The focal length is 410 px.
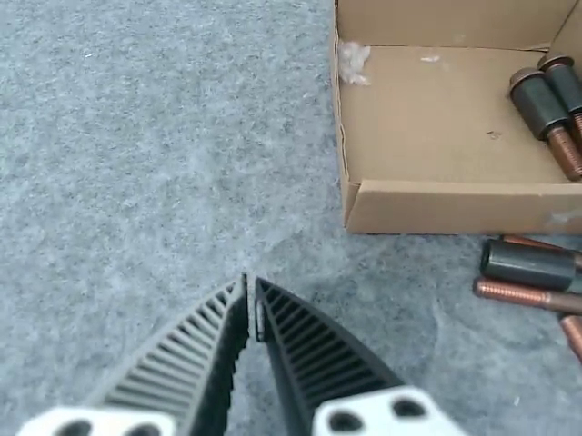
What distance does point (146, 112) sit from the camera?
0.820 feet

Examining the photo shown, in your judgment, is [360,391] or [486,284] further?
[486,284]

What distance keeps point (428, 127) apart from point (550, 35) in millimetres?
108

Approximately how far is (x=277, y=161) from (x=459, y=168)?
0.339 feet

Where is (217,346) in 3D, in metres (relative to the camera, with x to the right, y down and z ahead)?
(-0.016, 0.031, 0.097)

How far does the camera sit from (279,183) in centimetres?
22.5

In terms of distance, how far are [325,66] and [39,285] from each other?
0.671ft

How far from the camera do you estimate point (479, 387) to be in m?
0.176

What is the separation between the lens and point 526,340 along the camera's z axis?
0.184 metres

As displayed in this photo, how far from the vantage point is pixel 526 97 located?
0.240 meters

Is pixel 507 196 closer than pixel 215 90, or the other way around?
pixel 507 196

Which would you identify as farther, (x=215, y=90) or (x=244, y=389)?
(x=215, y=90)

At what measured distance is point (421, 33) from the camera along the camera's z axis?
26.9 centimetres

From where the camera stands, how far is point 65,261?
0.671 feet

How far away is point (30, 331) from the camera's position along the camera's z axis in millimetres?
189

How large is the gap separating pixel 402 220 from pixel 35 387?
17.9 centimetres

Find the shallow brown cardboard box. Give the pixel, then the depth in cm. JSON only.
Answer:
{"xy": [455, 207], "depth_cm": 18.1}

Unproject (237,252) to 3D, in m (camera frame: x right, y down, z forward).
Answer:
(-0.023, 0.018, 0.205)
